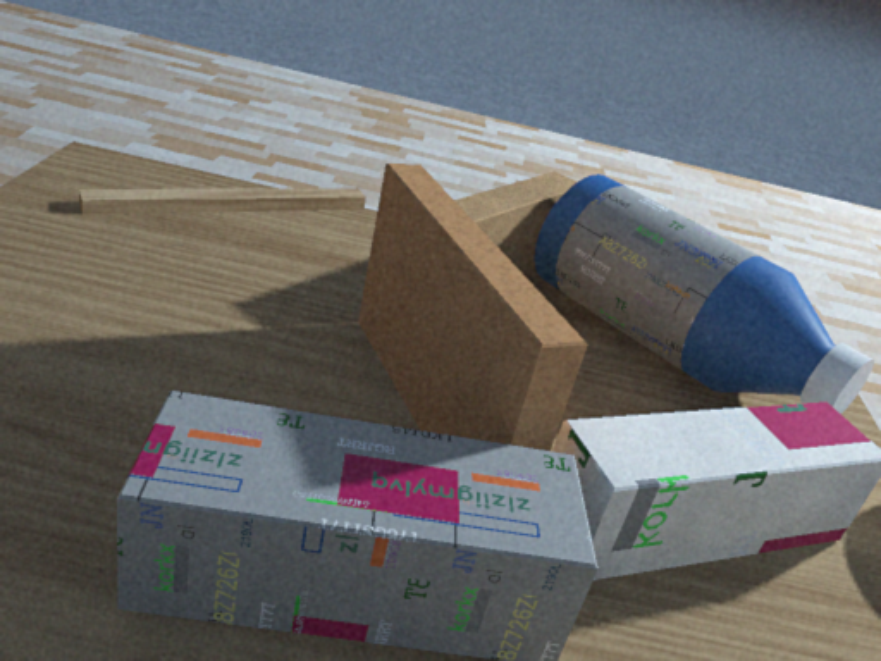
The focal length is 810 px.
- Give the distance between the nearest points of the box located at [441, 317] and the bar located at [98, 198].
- approximately 11.3 centimeters
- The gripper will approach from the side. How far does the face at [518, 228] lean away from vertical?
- approximately 0°
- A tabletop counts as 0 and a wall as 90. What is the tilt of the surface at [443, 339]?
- approximately 90°
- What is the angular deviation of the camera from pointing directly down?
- approximately 59°
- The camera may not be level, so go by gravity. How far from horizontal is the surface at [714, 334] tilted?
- approximately 81°
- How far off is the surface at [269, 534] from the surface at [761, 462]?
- approximately 15.7 centimeters
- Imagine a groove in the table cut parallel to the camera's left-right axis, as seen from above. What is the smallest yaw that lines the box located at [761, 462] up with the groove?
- approximately 20°
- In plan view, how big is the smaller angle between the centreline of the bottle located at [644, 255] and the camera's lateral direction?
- approximately 49°
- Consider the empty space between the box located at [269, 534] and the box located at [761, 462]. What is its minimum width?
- approximately 0.5 centimeters
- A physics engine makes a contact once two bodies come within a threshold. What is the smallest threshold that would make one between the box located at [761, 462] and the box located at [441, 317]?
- approximately 0.7 centimeters
